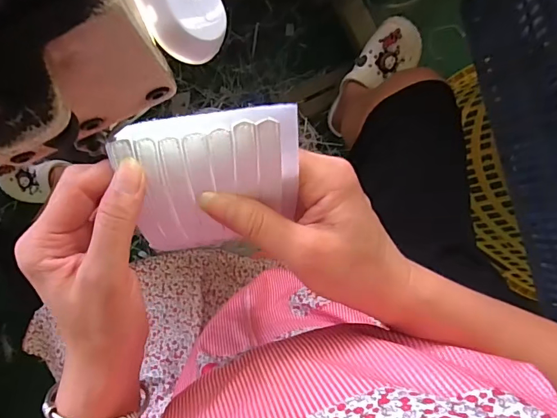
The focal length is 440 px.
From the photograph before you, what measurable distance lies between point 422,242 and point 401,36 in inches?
22.84

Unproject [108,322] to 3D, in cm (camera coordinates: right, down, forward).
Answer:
(-9.2, 6.1, 22.5)

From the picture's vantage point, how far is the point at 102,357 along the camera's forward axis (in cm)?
23.2

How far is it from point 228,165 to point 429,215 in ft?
1.10

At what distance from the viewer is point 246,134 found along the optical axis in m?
0.24

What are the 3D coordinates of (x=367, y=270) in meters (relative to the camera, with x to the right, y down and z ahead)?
(0.050, 0.037, 0.270)

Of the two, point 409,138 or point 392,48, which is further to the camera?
point 392,48

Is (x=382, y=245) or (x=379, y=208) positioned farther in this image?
(x=379, y=208)

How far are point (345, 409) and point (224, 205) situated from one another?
124 millimetres

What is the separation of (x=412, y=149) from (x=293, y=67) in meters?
0.64

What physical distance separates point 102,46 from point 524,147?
2.510 ft

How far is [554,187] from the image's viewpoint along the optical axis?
0.70 m

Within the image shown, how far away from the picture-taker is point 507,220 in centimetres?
86.6

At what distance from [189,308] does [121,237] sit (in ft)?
1.14

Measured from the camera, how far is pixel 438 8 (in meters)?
1.12

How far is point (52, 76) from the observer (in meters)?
0.10

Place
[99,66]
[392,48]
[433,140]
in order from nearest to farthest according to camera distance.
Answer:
1. [99,66]
2. [433,140]
3. [392,48]

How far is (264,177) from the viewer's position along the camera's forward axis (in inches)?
10.16

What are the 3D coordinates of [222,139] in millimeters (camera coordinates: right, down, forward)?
(-31, -37, 236)

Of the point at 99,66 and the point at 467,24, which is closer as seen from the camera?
the point at 99,66

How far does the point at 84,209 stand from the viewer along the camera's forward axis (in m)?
0.23

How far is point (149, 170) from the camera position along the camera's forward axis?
0.788 ft

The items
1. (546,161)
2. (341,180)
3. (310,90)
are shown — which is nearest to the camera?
(341,180)
